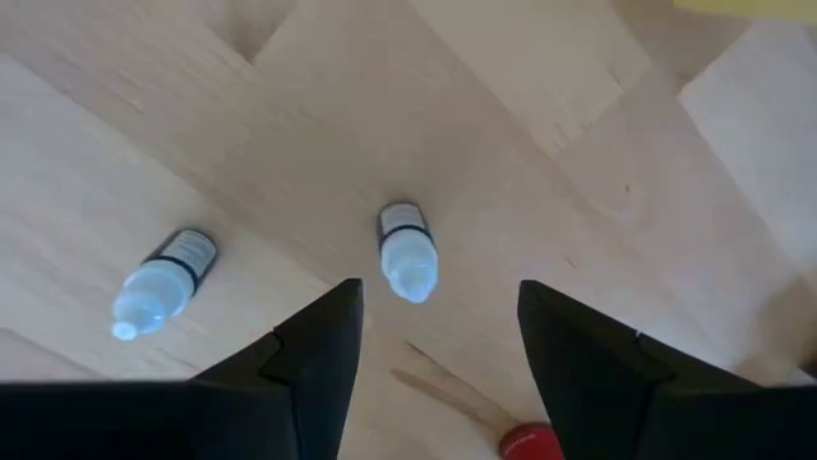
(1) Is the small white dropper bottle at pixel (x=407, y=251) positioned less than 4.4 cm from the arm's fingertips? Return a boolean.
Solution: true
